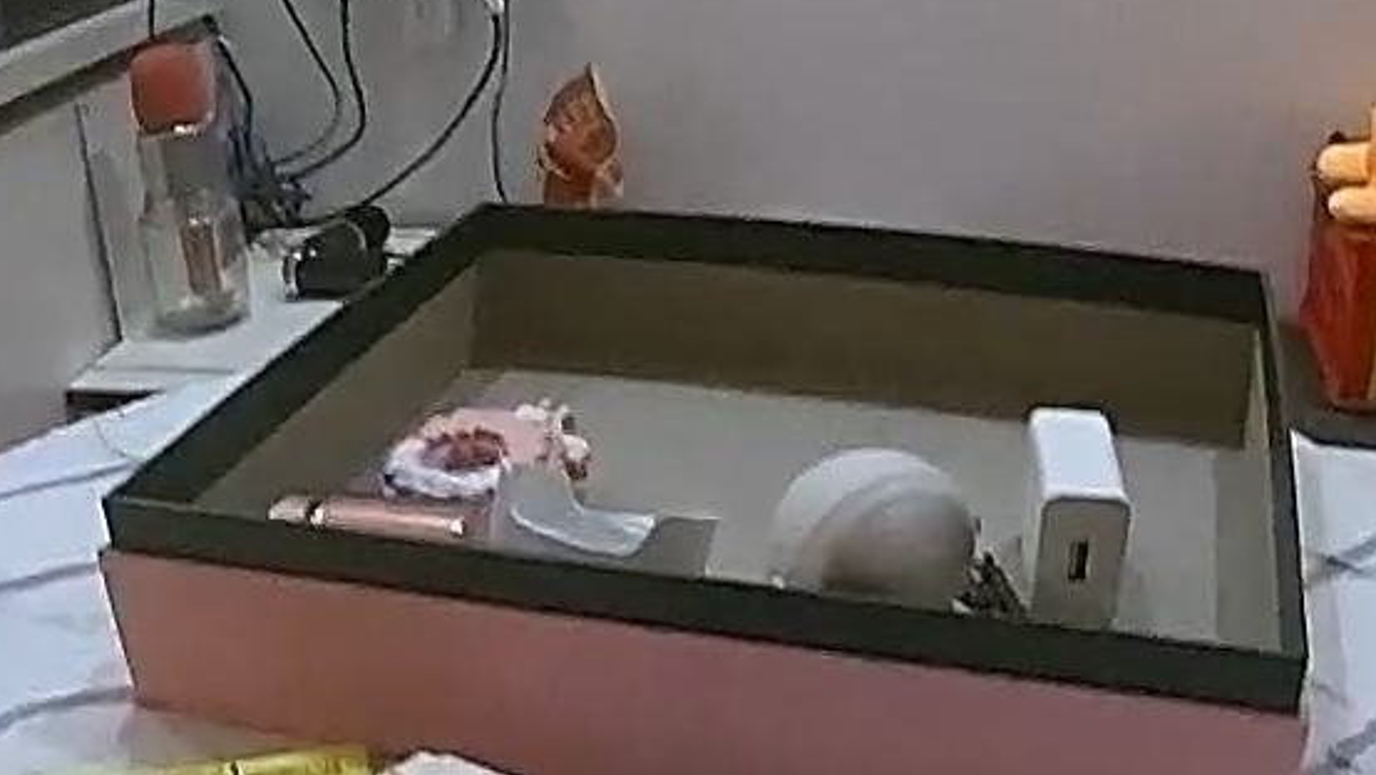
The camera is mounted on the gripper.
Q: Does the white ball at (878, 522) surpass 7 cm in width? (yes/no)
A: no
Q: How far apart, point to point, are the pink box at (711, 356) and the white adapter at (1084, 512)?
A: Estimated: 19.0 cm.
